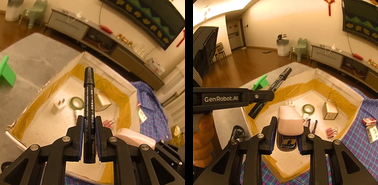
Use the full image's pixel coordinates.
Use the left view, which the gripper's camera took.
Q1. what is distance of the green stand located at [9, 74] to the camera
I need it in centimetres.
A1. Close to 24 cm.

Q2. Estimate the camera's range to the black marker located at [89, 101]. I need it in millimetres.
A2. The depth is 128 mm.

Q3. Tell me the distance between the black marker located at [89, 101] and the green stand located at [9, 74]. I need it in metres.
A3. Estimated: 0.26 m.

